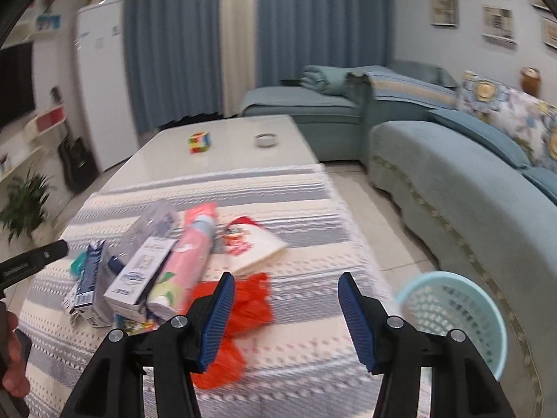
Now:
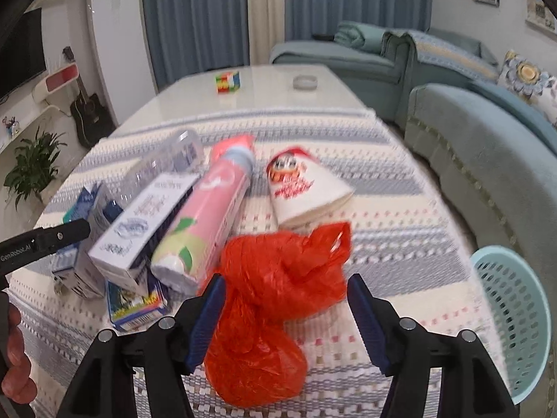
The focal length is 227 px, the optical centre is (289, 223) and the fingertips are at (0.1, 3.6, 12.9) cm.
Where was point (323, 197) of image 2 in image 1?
[262, 254]
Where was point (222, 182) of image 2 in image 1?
[191, 246]
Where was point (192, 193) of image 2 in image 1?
[171, 254]
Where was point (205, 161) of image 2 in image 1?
[180, 225]
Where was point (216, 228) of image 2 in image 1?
[188, 278]
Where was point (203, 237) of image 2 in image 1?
[180, 284]
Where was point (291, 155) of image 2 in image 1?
[239, 224]
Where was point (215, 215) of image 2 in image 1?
[187, 269]
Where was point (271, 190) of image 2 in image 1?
[226, 250]
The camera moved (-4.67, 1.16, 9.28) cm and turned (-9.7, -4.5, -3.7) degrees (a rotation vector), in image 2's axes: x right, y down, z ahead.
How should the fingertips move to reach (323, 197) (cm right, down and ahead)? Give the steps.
Match in image 1: (262, 254)
Lens distortion: small
With the camera's turn undone = (262, 254) rotated by (9.7, 4.5, 3.7) degrees = (279, 214)
Parallax in x = 279 − 323 = -44 px
Pixels from centre = 279 − 289 = -10 px
Depth = (focal length × move right − pixels from centre × move ahead) ÷ parallax = (227 × (-4.67) − (-10) × 9.28) ÷ (-44) = (-1060.09 − (-92.8)) ÷ (-44) = -967.29 ÷ (-44) = 22.0 cm
Right of the camera = (x − centre x) × depth ÷ focal length = (323 − 289) × 22.0 ÷ 227 = 3.3 cm
Down from the camera = (y − centre y) × depth ÷ focal length = (197 − 223) × 22.0 ÷ 227 = -2.5 cm
From the fingertips = (right, down, depth) − fingertips = (3.3, -2.5, 22.0) − (0.1, 3.6, 12.9) = (3.2, -6.1, 9.1) cm
Would the fingertips close on that exact spot? no
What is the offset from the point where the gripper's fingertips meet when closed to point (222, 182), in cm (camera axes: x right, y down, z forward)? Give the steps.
Match in image 1: (191, 246)
Lens distortion: too large to triangulate
Depth by eye ≈ 19.9 cm
Right of the camera ≈ -6.1 cm
Down from the camera ≈ -3.8 cm
From the fingertips = (right, down, depth) − fingertips = (-6.1, -3.8, 19.9) − (0.1, 3.6, 12.9) = (-6.2, -7.4, 7.0) cm
Would the fingertips close on that exact spot? no
